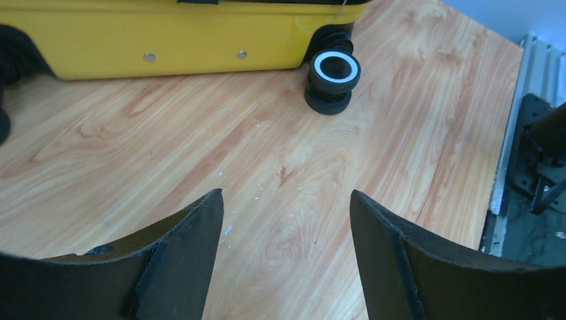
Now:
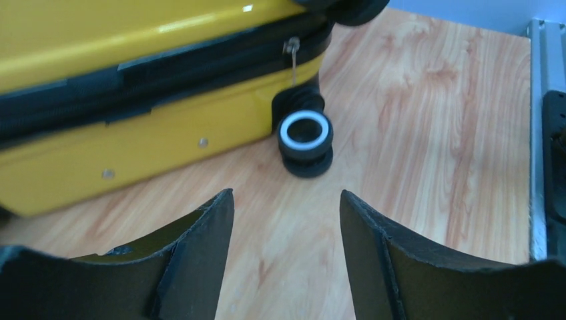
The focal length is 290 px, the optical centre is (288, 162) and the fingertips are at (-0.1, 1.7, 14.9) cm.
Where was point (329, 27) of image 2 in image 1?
out of view
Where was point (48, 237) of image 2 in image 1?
[83, 103]
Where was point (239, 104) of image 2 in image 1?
[281, 26]
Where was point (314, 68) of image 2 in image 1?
[355, 13]
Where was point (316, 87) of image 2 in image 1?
[349, 34]
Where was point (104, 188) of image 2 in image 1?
[142, 71]
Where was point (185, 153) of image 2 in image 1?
[223, 60]
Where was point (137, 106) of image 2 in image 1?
out of view
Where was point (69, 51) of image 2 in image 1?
out of view
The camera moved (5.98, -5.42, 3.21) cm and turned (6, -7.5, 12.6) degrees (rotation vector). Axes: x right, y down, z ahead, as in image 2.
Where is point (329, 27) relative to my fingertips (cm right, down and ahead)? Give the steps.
In image 1: out of view, so can't triangulate
Depth ≈ 25.1 cm
Right of the camera = (x − centre x) × depth ÷ focal length = (329 − 288) × 25.1 ÷ 290 = 3.5 cm
Down from the camera = (y − centre y) × depth ÷ focal length = (27 − 162) × 25.1 ÷ 290 = -11.7 cm
From the fingertips = (right, down, depth) − fingertips = (3.5, -11.7, 25.1) − (-0.1, 1.7, 14.9) = (3.6, -13.4, 10.2) cm
Would closing now pinch that exact spot? no
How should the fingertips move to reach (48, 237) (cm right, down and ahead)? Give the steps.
In image 1: (83, 103)
Lens distortion: small
Corrected for the turn = (83, 103) rotated by (-6, 7.5, -12.6) degrees = (133, 175)
Shift in x = 133 − 48 = 85 px
Pixels from centre = 133 − 288 = -155 px
Depth = (focal length × move right − pixels from centre × move ahead) ÷ shift = (290 × 5.98 − (-155) × 3.21) ÷ 85 = (1734.2 − (-497.55)) ÷ 85 = 2231.75 ÷ 85 = 26.3 cm
Right of the camera ≈ -22.1 cm
Down from the camera ≈ 6.8 cm
From the fingertips = (right, down, depth) − fingertips = (-22.1, 6.8, 26.3) − (-0.1, 1.7, 14.9) = (-22.0, 5.1, 11.4) cm
Would closing now pinch that exact spot? no
